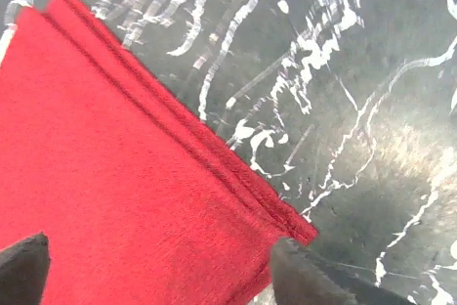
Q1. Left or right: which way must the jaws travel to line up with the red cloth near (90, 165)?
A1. Pretty sure it's left.

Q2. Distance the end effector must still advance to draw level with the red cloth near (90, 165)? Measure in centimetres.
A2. Looks like 12.3 cm.

